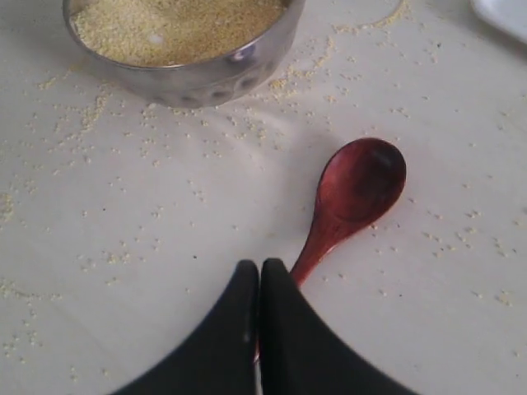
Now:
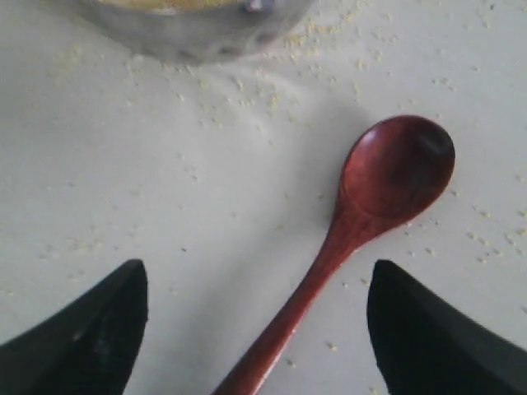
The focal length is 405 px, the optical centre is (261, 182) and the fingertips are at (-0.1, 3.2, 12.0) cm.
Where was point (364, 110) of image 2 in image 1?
[335, 137]
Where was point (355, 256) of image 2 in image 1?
[331, 254]
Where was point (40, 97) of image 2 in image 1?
[75, 141]
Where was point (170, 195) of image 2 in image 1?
[182, 214]
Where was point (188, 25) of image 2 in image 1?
[187, 75]
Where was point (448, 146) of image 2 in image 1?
[400, 162]
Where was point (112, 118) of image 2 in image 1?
[133, 155]
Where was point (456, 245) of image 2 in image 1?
[415, 243]
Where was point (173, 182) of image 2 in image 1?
[184, 203]
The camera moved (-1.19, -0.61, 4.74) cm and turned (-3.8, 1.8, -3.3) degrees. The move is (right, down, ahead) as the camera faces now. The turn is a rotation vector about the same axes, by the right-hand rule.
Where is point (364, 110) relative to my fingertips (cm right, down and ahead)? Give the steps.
Same point in image 1: (335, 137)
Lens distortion: small
Corrected for the turn = (335, 137) rotated by (3.8, -1.8, 3.3) degrees = (326, 114)
Shift in x = 326 - 364 = -38 px
Pixels from centre = 326 - 261 = 65 px
Depth = (focal length * move right - pixels from centre * move ahead) / shift = (405 * (-1.19) - 65 * 4.74) / (-38) = (-481.95 - 308.1) / (-38) = -790.05 / (-38) = 20.8 cm
Right of the camera = (x - centre x) * depth / focal length = (364 - 261) * 20.8 / 405 = 5.3 cm
Down from the camera = (y - centre y) * depth / focal length = (110 - 182) * 20.8 / 405 = -3.7 cm
From the fingertips = (right, down, depth) - fingertips = (5.3, -3.7, 20.8) - (-0.1, 3.2, 12.0) = (5.4, -6.9, 8.8) cm
Between the fingers? no
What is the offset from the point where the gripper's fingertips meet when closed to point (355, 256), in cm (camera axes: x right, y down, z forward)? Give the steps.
Same point in image 1: (331, 254)
Lens distortion: small
Corrected for the turn = (331, 254) rotated by (3.8, -1.8, 3.3) degrees = (314, 230)
Shift in x = 314 - 355 = -41 px
Pixels from centre = 314 - 261 = 53 px
Depth = (focal length * move right - pixels from centre * move ahead) / shift = (405 * (-1.19) - 53 * 4.74) / (-41) = (-481.95 - 251.22) / (-41) = -733.17 / (-41) = 17.9 cm
Right of the camera = (x - centre x) * depth / focal length = (355 - 261) * 17.9 / 405 = 4.2 cm
Down from the camera = (y - centre y) * depth / focal length = (256 - 182) * 17.9 / 405 = 3.3 cm
From the fingertips = (right, down, depth) - fingertips = (4.2, 3.3, 17.9) - (-0.1, 3.2, 12.0) = (4.3, 0.1, 5.9) cm
Between the fingers? no
